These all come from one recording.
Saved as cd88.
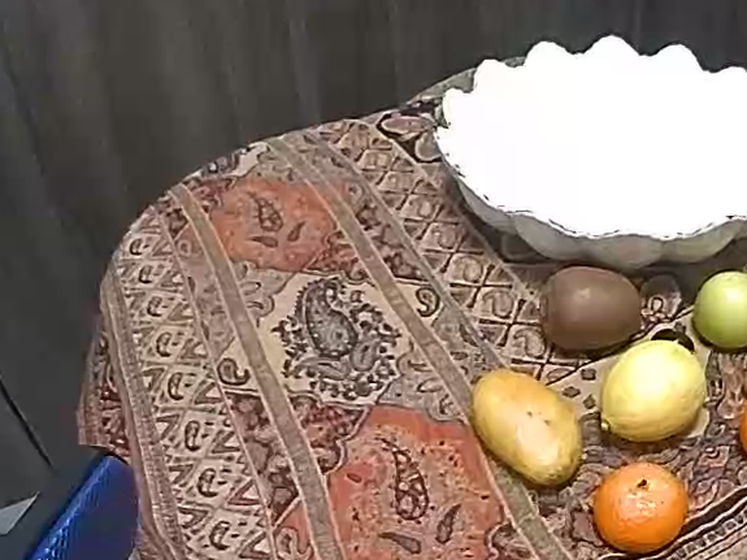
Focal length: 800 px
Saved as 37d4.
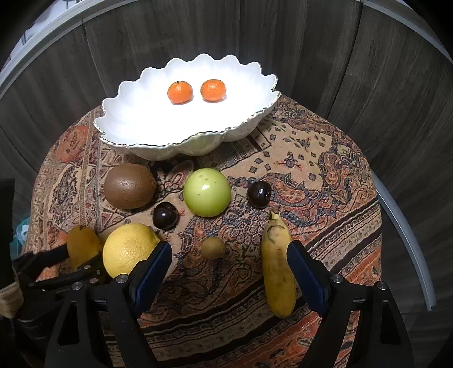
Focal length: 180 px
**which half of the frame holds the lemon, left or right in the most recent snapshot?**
left

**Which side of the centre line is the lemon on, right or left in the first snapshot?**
right

